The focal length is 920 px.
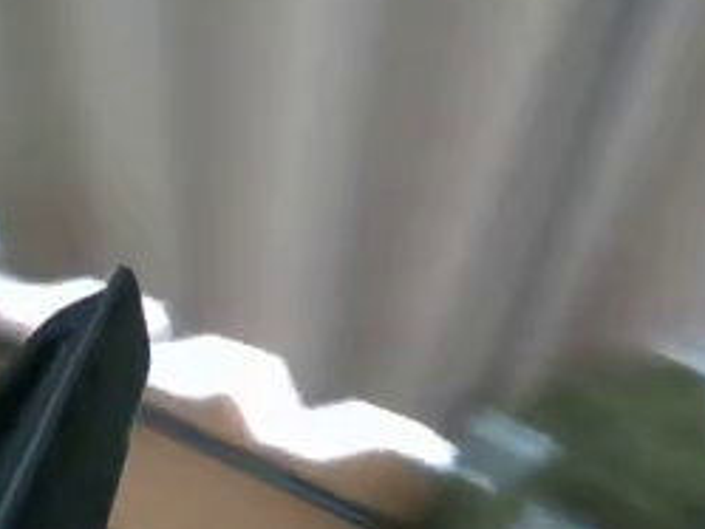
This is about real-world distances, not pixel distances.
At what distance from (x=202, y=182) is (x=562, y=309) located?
0.377 metres

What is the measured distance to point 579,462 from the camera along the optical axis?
0.499 m

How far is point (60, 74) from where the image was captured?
0.901m

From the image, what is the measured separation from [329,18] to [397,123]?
4.34 inches

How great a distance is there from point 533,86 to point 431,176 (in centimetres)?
14.5

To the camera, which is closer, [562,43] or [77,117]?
[562,43]

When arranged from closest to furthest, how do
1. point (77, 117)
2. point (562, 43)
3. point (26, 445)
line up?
point (26, 445) → point (562, 43) → point (77, 117)

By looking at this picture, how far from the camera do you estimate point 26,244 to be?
105.8cm

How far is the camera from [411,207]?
89.3cm

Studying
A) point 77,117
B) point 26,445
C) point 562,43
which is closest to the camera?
point 26,445

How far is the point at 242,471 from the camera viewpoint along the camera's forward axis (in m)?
0.998

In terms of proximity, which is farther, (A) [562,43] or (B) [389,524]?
(B) [389,524]

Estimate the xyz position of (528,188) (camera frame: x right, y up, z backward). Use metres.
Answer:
(0.155, 0.066, -0.810)

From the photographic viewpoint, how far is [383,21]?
0.777 metres

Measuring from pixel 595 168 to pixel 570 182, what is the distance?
0.028 metres

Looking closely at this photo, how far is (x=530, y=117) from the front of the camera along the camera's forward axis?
762 mm

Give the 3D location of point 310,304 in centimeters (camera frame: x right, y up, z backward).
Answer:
(-4.4, -4.5, -103.0)

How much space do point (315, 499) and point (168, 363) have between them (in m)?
0.247

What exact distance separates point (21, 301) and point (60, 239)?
11.0 centimetres

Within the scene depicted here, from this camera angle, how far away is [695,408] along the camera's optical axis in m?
0.501

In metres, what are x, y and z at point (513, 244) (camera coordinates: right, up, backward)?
(0.152, 0.017, -0.859)

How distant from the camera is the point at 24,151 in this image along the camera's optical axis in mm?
1000
